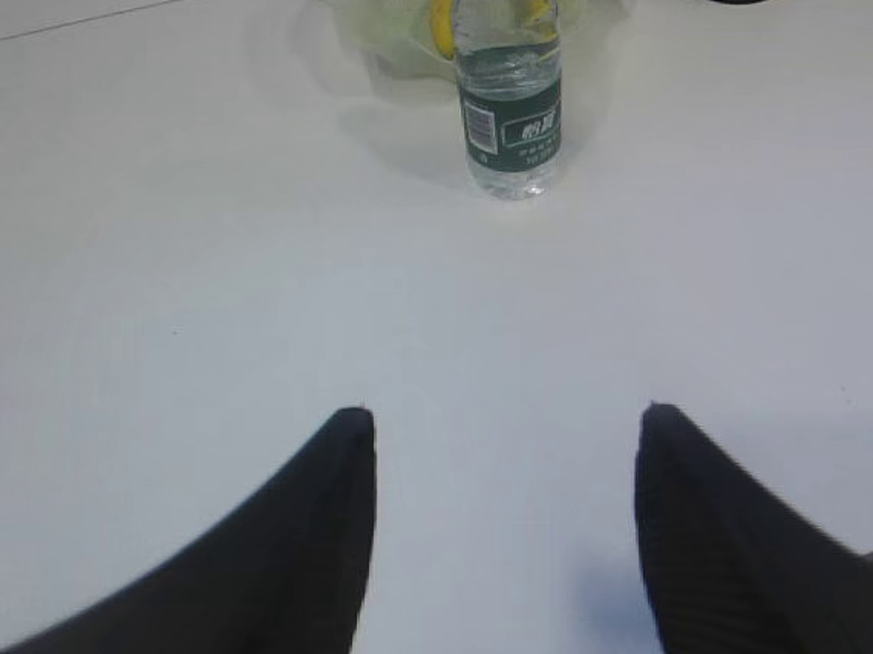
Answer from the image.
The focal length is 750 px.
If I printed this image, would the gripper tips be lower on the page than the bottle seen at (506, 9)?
Yes.
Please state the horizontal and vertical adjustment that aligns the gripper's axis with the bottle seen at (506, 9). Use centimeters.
0.3 cm to the right, 5.5 cm up.
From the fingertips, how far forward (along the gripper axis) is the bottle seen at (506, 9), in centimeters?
29.6 cm.
